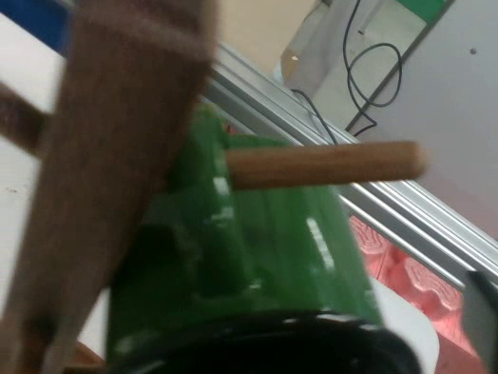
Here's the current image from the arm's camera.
Prompt: What would a ruler say the peg at column 323, row 165 is, lengthwise? Give it in centimeters.
Response: 4.4

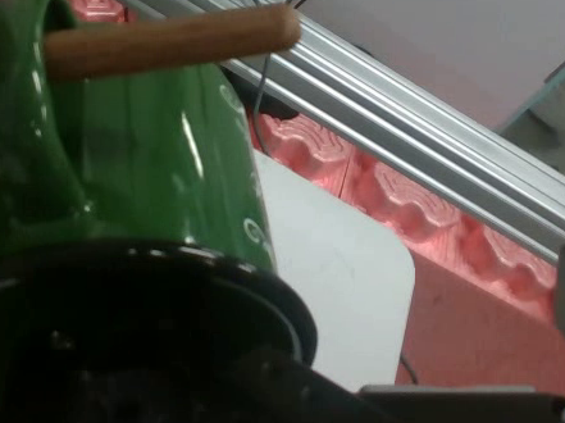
Prompt: What would a ruler say the wooden peg at column 173, row 41 is, lengthwise? Give it in centimeters.
Response: 4.6

